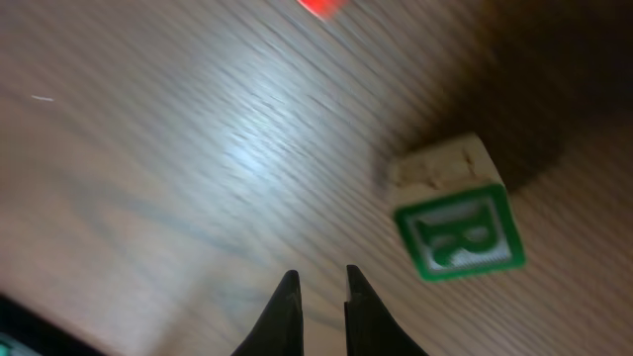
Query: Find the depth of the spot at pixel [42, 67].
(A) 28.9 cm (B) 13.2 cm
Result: B
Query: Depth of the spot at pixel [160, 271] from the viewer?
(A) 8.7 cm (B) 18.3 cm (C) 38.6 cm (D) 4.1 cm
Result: B
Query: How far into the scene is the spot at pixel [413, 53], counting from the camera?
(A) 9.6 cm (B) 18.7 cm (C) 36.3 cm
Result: A
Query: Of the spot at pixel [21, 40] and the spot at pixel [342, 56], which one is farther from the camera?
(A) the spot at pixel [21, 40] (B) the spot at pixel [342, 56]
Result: A
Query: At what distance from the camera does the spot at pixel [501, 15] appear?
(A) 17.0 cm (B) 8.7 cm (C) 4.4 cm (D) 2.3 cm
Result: B
